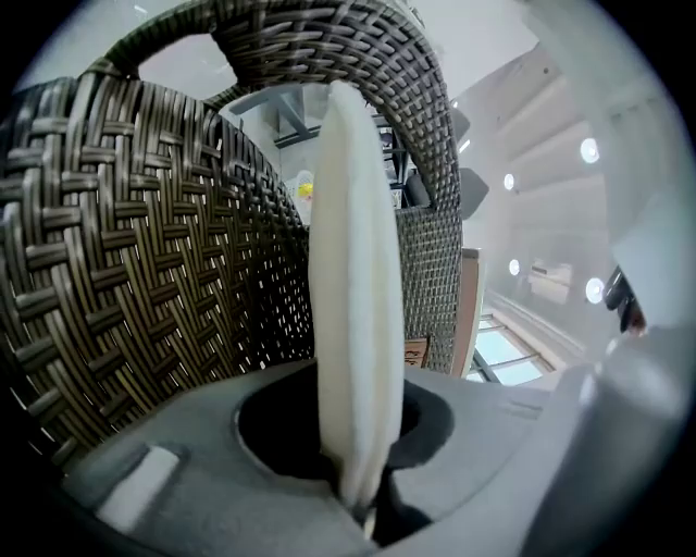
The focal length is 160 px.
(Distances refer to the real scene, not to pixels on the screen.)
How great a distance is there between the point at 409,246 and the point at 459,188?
0.145 metres

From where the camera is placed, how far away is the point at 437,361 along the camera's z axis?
1.010 ft

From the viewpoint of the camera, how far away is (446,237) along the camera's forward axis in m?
0.295

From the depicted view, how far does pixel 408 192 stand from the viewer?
911mm

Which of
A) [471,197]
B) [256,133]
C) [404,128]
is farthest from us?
[471,197]

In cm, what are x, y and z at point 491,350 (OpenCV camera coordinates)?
(361.1, 188.0, 309.2)

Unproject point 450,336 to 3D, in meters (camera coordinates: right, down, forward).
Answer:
(0.241, 0.141, 0.329)

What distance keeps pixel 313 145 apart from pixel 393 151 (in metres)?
0.466

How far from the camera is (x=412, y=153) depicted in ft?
0.612

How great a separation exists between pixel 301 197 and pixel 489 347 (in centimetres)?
513.0

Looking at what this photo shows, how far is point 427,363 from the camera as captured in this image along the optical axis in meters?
0.307

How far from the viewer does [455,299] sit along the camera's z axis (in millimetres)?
340

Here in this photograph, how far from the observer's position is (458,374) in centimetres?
42.4

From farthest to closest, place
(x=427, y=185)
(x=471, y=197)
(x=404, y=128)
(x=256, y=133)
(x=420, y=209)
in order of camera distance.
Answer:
1. (x=471, y=197)
2. (x=256, y=133)
3. (x=420, y=209)
4. (x=427, y=185)
5. (x=404, y=128)

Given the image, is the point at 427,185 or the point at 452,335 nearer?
the point at 427,185

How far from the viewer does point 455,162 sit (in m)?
0.203

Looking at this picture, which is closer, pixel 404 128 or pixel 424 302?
pixel 404 128

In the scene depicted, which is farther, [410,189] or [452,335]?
[410,189]

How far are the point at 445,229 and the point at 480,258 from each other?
0.571ft

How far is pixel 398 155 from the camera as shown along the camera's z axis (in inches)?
36.45

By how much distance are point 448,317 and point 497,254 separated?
5.126 m

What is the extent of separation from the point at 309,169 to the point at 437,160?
2.444 feet

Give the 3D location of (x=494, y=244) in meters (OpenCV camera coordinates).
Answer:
(4.029, -0.857, 3.535)
